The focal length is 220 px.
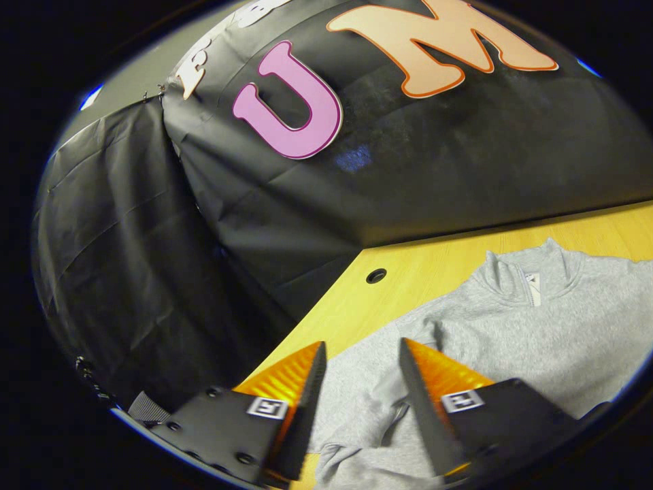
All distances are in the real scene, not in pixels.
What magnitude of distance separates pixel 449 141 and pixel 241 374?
97.7 cm

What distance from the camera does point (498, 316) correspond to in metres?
0.201

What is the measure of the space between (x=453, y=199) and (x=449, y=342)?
0.308 meters

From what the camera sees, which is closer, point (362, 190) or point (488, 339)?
point (488, 339)

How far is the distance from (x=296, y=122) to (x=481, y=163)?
0.392 metres

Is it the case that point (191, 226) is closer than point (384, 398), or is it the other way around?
point (384, 398)

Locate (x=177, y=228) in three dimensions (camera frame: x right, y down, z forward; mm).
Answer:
(-520, -68, 629)

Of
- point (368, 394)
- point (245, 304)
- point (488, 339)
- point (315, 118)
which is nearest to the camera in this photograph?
point (488, 339)

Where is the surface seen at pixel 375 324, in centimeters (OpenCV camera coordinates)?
(8.5, 16.5, 36.5)

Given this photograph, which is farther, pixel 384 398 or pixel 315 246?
pixel 315 246

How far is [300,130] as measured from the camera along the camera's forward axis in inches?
16.64

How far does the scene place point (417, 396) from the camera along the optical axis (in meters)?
0.070

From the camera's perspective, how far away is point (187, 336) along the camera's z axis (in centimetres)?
55.0

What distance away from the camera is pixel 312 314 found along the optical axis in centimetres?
52.1

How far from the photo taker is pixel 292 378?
8.8 centimetres

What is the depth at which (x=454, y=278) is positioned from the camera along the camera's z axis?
33.7cm

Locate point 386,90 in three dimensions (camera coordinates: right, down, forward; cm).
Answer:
(9.4, -32.4, 29.4)

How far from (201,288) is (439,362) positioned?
744mm

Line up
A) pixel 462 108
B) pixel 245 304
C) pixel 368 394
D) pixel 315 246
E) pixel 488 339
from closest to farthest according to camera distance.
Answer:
1. pixel 488 339
2. pixel 368 394
3. pixel 462 108
4. pixel 315 246
5. pixel 245 304

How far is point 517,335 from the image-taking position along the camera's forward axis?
15.6cm

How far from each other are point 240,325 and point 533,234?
0.906m

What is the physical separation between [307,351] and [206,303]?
67.5 centimetres

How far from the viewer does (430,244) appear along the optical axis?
0.477m
